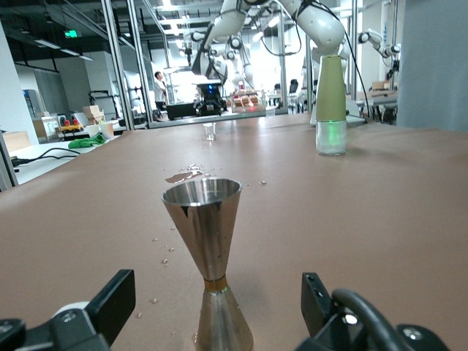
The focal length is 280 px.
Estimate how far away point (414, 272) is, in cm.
25.3
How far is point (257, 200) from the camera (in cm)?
45.8
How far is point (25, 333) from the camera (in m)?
0.102
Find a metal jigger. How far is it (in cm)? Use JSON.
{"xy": [202, 206], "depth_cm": 14.9}
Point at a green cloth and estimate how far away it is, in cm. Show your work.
Position in the image: (85, 144)
Endpoints: (68, 146), (103, 138)
Size in the image = sqrt((103 - 68)**2 + (146 - 138)**2) = 36 px
True size ~ 17.1 cm
Depth = focal length * true size / size in the image = 280 * 17.1 / 36 = 133.0 cm
